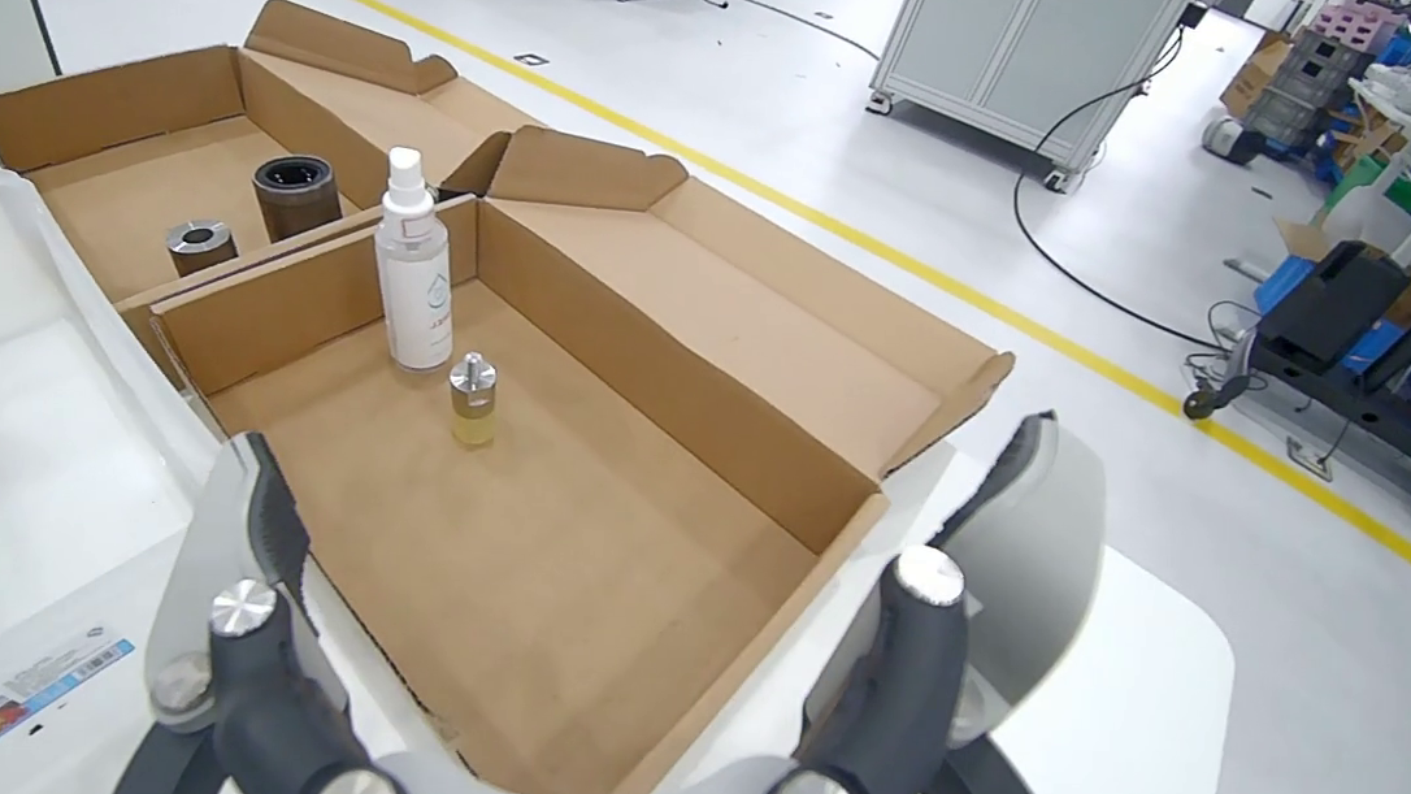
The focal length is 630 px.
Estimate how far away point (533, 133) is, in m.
0.442
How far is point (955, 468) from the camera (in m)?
0.428
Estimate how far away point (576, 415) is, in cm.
40.1
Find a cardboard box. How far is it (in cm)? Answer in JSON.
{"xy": [707, 397], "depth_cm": 36.5}
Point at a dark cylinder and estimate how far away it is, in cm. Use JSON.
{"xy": [298, 196], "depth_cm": 40.6}
